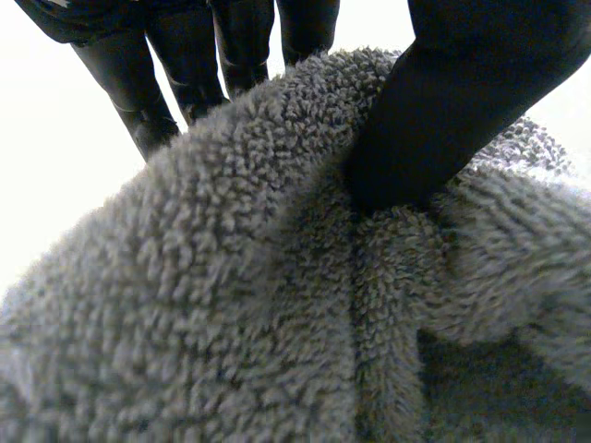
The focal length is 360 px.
Along the viewing direction, how far away is the spot at pixel (23,229)? [cm] Round it. Format: JSON Answer: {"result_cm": 50}
